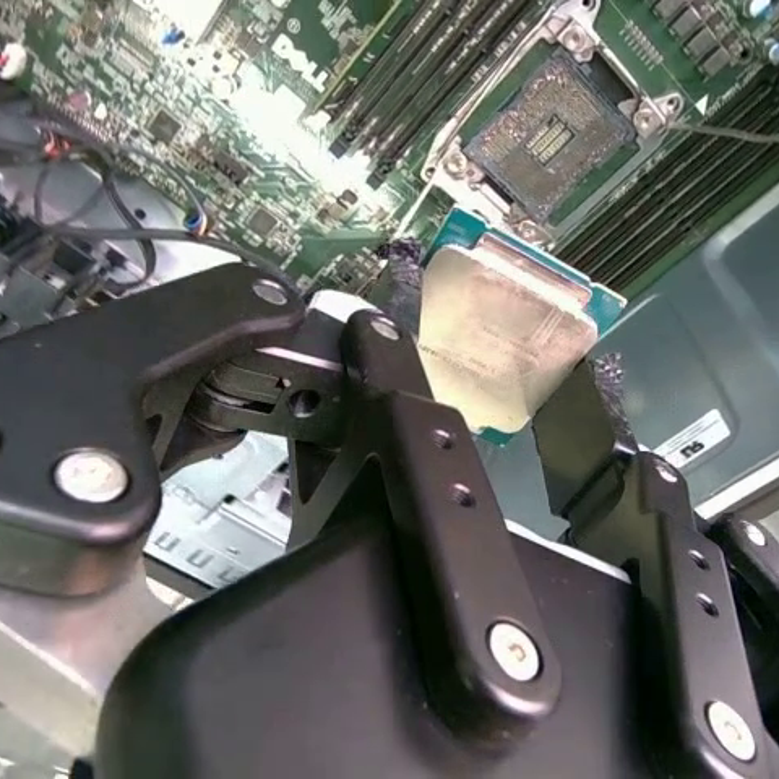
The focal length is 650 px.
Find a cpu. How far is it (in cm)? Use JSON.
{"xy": [502, 333], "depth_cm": 14.4}
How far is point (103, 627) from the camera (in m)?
0.060
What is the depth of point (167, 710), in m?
0.050
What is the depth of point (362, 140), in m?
0.282
